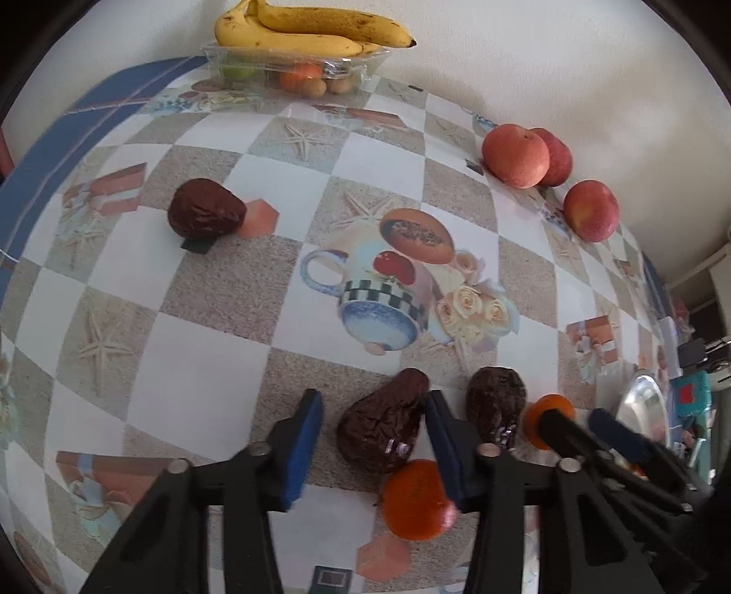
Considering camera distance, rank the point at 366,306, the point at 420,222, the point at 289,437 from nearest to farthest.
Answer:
the point at 289,437
the point at 366,306
the point at 420,222

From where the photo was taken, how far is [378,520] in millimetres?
113

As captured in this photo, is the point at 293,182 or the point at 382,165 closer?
the point at 293,182

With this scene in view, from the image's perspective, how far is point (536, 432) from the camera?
139mm

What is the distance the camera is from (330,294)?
0.146 m

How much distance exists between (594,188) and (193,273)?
1.274ft

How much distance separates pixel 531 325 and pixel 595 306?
11.5 cm

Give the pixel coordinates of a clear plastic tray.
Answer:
(292, 62)

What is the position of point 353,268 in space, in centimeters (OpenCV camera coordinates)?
(-0.9, -2.9, 15.4)

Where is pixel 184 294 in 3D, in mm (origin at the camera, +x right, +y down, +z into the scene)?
(-97, -14, 123)

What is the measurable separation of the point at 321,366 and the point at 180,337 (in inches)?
2.90

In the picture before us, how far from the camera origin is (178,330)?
11.7 centimetres

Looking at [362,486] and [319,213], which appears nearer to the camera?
[362,486]

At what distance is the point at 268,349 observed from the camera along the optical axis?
12.8 cm

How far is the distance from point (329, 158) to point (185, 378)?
0.170 m

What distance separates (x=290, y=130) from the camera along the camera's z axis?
0.583 feet

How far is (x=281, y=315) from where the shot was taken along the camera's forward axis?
13.6cm

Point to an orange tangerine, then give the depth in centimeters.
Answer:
(413, 500), 9.2 centimeters

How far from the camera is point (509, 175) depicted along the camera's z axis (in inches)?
8.79

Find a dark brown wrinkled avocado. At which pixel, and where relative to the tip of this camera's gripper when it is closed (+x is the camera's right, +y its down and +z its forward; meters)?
(381, 422), offset (0.005, 0.005, -0.025)
